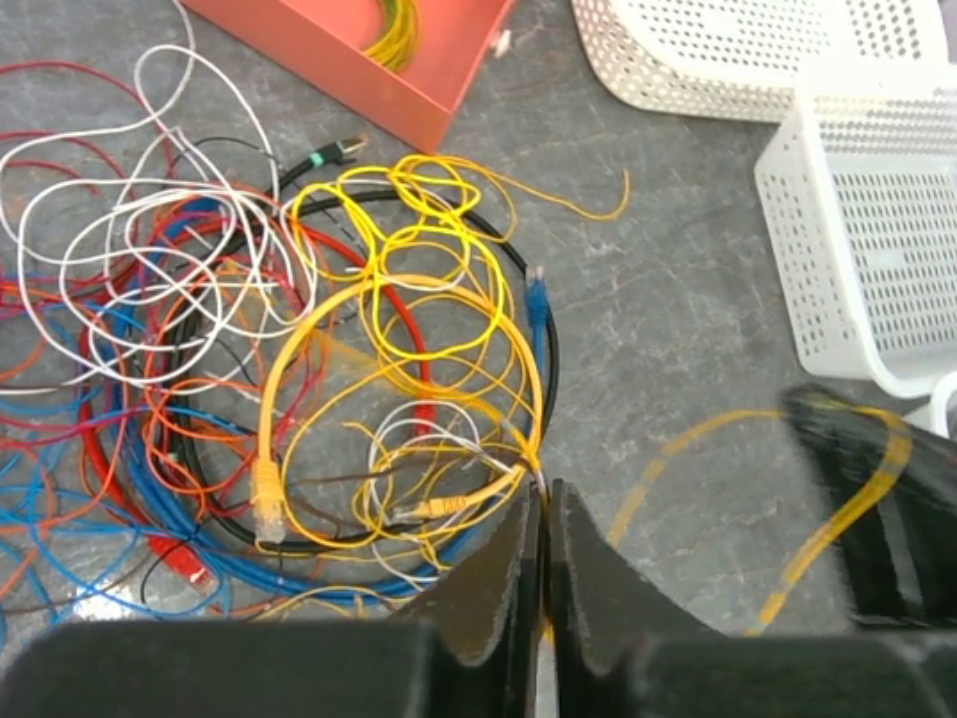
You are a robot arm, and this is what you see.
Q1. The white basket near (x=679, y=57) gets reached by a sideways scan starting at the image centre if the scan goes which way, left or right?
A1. right

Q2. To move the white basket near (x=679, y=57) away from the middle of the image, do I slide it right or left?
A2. right

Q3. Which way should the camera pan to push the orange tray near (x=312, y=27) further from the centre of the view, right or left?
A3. right

